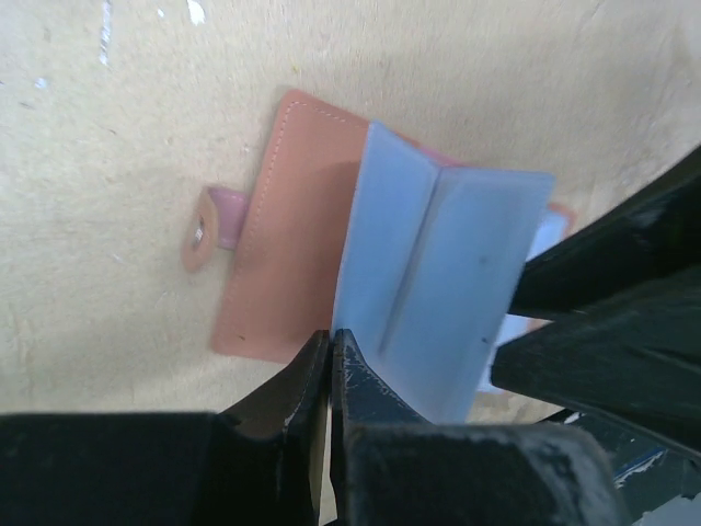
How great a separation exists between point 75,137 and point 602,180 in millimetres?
241

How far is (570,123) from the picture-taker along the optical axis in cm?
21.0

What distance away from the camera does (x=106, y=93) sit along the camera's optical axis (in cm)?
13.7

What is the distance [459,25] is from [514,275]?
0.11 m

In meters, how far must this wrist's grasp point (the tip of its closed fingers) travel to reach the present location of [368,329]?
0.01

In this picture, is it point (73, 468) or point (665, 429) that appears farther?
point (665, 429)

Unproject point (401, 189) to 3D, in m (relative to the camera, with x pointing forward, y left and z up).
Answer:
(0.140, -0.015, 0.025)

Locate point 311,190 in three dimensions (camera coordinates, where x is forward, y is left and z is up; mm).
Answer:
(170, 18, 30)

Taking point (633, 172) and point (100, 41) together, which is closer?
point (100, 41)

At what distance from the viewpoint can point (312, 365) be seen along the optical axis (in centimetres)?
10.5

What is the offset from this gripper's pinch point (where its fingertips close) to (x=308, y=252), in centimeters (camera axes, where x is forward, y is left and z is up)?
(2.7, 1.1, 3.1)

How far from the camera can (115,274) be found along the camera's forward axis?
0.15m

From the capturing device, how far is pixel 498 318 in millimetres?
145

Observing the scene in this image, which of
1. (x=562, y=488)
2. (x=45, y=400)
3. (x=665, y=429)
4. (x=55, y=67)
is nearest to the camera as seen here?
(x=562, y=488)

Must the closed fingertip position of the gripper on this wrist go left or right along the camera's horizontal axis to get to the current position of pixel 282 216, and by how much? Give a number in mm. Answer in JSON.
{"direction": "left", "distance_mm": 21}

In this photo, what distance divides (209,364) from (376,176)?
10.1 centimetres

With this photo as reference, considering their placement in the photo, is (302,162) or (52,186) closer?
(52,186)

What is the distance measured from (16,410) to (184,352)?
58 millimetres

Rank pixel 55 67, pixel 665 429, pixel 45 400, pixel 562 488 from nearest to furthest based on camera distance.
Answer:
pixel 562 488 → pixel 665 429 → pixel 55 67 → pixel 45 400

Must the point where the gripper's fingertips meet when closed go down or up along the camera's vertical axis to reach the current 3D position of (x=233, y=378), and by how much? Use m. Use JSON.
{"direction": "down", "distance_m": 0.021}

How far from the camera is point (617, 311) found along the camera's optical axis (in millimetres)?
101

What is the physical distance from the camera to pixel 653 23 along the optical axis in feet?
0.70

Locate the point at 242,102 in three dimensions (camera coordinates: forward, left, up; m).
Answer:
(0.153, 0.041, 0.059)

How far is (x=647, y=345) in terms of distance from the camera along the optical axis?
3.96 inches

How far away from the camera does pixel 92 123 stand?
0.14 metres

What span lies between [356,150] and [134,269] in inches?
3.75

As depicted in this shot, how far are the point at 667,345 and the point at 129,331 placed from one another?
0.17 meters
